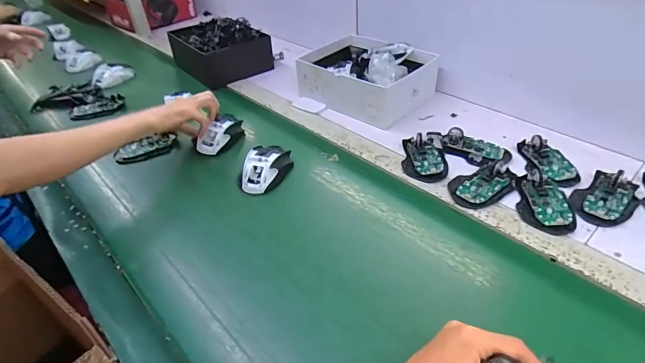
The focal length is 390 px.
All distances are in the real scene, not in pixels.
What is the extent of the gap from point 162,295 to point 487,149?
0.551 m

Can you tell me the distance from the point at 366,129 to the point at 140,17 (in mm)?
919

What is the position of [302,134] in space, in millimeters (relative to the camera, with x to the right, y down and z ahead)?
(-38, -90, 761)

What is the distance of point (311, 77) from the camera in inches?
32.98

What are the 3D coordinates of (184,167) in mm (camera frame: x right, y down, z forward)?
(-253, -26, 722)

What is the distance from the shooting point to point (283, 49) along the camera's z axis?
1103mm

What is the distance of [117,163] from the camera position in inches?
28.34

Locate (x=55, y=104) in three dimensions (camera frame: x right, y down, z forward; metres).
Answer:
(-0.630, -0.182, 0.928)

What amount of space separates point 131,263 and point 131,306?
0.073 metres

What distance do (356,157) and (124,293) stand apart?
412mm

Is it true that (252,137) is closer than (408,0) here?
Yes

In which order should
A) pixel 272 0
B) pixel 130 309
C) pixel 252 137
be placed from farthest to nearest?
pixel 272 0 → pixel 252 137 → pixel 130 309

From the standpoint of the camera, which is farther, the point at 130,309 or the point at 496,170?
the point at 496,170

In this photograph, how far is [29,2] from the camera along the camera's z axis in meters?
1.794

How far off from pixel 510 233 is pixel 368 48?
55.6 cm

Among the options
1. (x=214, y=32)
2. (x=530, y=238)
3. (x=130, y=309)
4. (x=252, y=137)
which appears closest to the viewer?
(x=130, y=309)

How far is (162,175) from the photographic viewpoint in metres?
0.707

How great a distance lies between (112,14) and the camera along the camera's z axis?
4.410 feet

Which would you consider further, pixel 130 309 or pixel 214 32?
pixel 214 32

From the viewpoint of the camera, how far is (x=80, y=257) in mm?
548

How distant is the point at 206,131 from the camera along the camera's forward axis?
71.7 cm

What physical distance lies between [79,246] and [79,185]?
0.141m

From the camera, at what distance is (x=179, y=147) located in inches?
30.11
